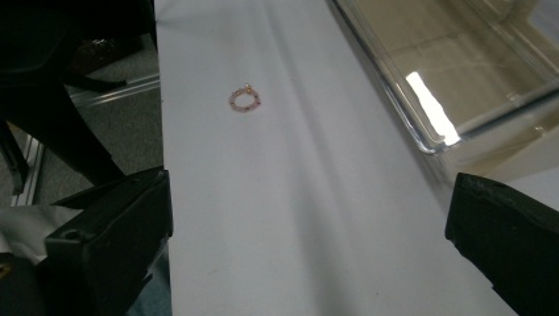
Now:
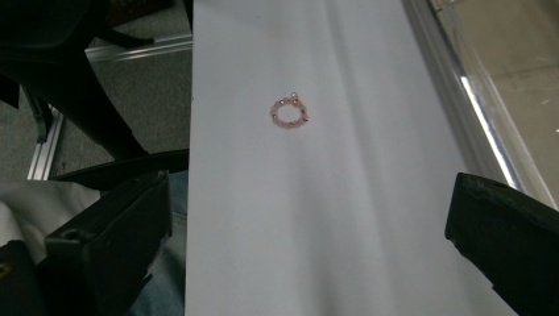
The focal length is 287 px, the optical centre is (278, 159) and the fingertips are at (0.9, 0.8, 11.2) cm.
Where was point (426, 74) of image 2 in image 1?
[353, 56]
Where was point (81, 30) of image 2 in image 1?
[58, 55]
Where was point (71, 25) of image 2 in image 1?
[49, 51]
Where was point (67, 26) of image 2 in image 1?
[46, 52]
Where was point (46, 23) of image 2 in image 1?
[27, 51]
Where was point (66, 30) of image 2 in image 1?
[45, 55]
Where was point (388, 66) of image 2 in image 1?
[322, 54]
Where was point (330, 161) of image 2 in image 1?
[282, 131]
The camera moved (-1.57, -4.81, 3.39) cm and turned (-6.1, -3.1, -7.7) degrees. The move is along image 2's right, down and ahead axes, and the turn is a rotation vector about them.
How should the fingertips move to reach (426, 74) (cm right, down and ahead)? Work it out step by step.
Same point in image 1: (353, 56)
Lens distortion: small
With the camera's turn undone = (353, 56) rotated by (6.1, 3.1, 7.7) degrees = (390, 31)
Parallax in y = 31 - 74 = -43 px
Pixels from centre = 31 - 159 = -128 px
Depth = (focal length * move down - pixels from centre * move ahead) / parallax = (287 * (-4.81) - (-128) * 3.39) / (-43) = (-1380.47 - (-433.92)) / (-43) = -946.55 / (-43) = 22.0 cm
Right of the camera = (x - centre x) * depth / focal length = (426 - 278) * 22.0 / 287 = 11.3 cm
Down from the camera = (y - centre y) * depth / focal length = (74 - 159) * 22.0 / 287 = -6.5 cm
From the fingertips = (right, down, depth) - fingertips = (11.3, -6.5, 22.0) - (0.9, 0.8, 11.2) = (10.4, -7.3, 10.8) cm
Between the fingers? no
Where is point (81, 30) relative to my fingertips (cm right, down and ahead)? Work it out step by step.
Same point in image 1: (58, 55)
Lens distortion: small
With the camera's turn undone = (58, 55) rotated by (6.1, 3.1, 7.7) degrees = (89, -5)
Parallax in y = -5 - 30 = -35 px
Pixels from centre = -5 - 159 = -164 px
Depth = (focal length * move down - pixels from centre * move ahead) / parallax = (287 * (-4.81) - (-164) * 3.39) / (-35) = (-1380.47 - (-555.96)) / (-35) = -824.51 / (-35) = 23.6 cm
Right of the camera: about -16.4 cm
Down from the camera: about -10.6 cm
From the fingertips = (right, down, depth) - fingertips = (-16.4, -10.6, 23.6) - (0.9, 0.8, 11.2) = (-17.3, -11.4, 12.4) cm
Between the fingers? no
